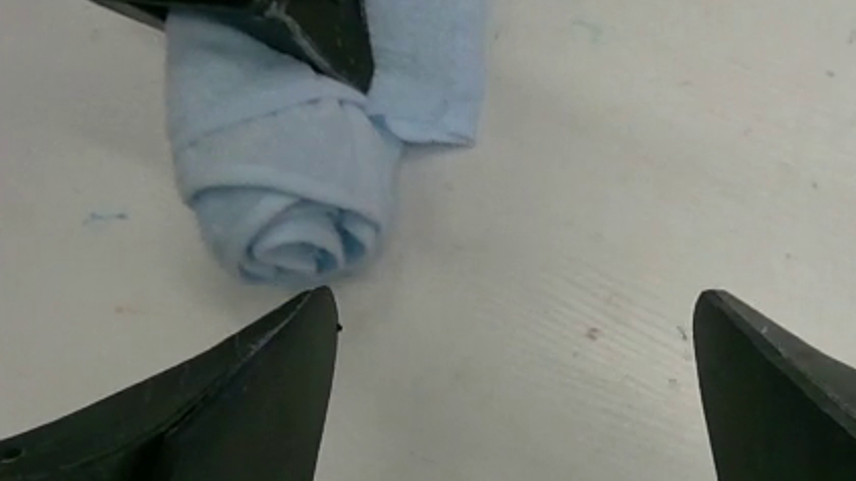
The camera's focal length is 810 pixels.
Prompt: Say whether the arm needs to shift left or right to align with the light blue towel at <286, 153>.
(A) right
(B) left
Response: (B) left

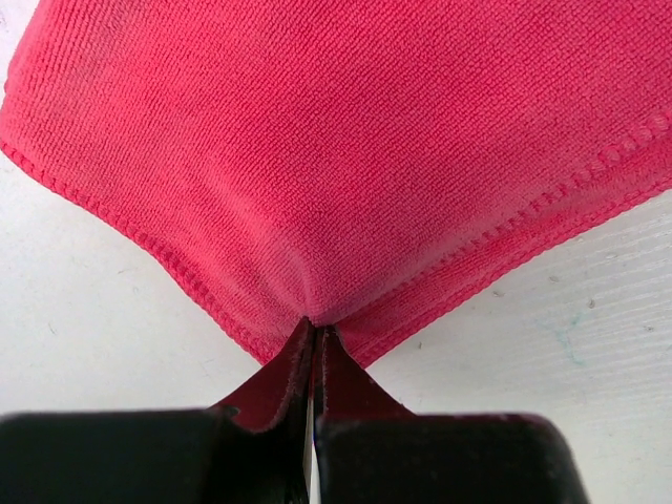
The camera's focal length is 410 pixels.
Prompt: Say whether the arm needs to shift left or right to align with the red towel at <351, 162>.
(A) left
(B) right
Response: (B) right

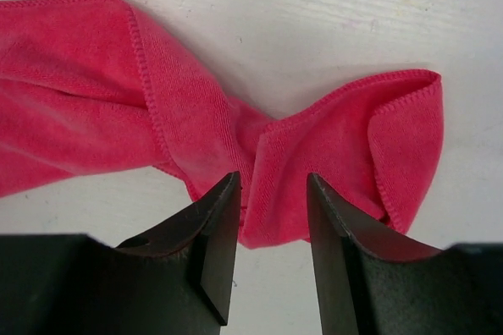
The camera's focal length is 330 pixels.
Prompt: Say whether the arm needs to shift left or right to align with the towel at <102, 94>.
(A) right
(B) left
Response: (B) left

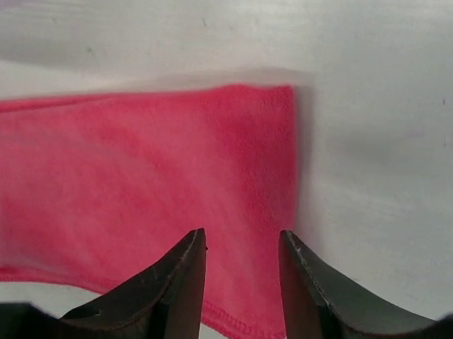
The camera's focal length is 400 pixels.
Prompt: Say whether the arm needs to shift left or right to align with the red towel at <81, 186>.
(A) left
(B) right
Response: (A) left

